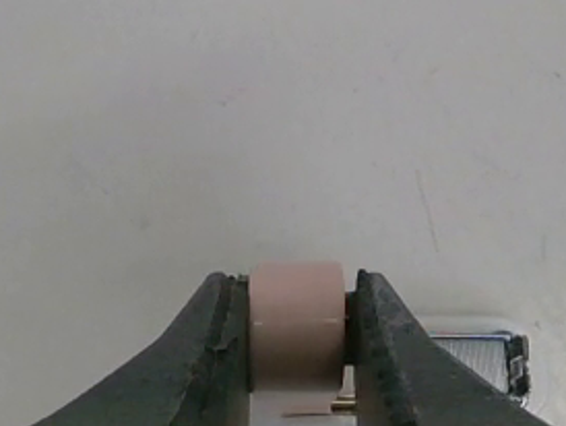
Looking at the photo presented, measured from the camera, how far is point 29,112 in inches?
9.52

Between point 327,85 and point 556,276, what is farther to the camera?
point 327,85

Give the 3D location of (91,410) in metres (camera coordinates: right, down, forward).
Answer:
(-0.020, 0.021, 0.086)

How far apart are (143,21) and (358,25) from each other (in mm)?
65

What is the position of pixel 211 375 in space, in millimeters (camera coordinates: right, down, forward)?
(-8, 19, 96)

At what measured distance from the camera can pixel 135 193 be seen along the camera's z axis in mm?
229

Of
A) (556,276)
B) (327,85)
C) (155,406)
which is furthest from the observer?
(327,85)

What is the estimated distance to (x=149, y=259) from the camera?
0.223 meters

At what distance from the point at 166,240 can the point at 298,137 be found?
0.152 ft

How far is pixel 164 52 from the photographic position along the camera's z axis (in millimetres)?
241

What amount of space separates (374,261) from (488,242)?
3.0cm

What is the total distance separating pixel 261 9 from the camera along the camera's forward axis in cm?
24.0

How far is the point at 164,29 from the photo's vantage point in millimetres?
243

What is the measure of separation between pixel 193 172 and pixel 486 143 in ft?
0.266

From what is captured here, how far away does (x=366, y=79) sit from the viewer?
0.228 meters

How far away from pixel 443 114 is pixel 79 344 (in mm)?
117

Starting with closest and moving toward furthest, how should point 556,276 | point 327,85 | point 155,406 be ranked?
point 155,406 → point 556,276 → point 327,85

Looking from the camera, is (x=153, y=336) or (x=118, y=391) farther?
(x=153, y=336)

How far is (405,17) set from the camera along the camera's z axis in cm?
23.2

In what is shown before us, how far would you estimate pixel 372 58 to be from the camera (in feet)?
0.753

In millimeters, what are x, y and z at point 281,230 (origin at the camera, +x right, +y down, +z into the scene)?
(0, 5, 219)
